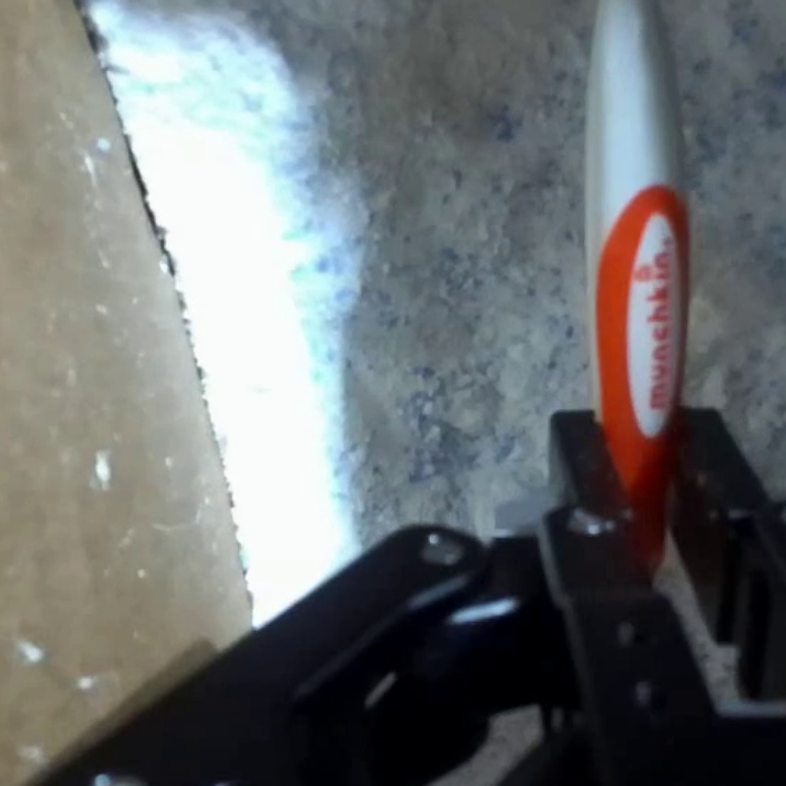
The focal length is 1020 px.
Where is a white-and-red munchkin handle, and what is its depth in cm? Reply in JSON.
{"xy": [639, 266], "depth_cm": 15.0}
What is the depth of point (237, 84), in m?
0.18
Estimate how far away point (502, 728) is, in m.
0.21
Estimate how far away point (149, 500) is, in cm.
14.1
